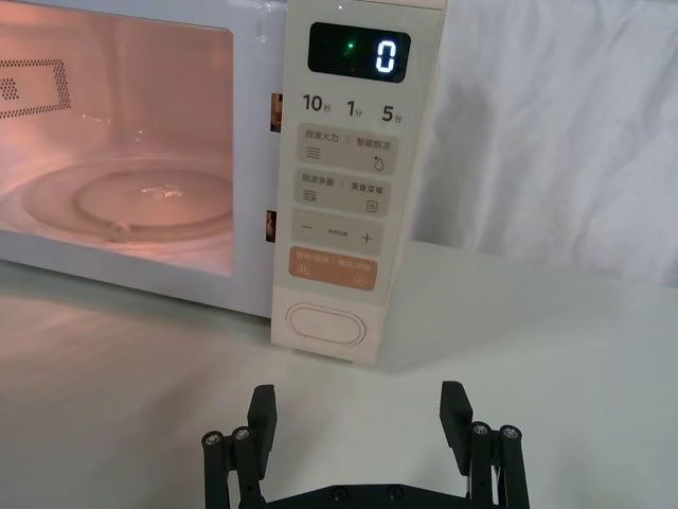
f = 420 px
[request] I need the length of the orange key. No need to be exact.
[reply] I'd put the orange key at 59 millimetres.
[request] How far back from the lens is the orange key? No need to be exact.
[reply] 277 millimetres.
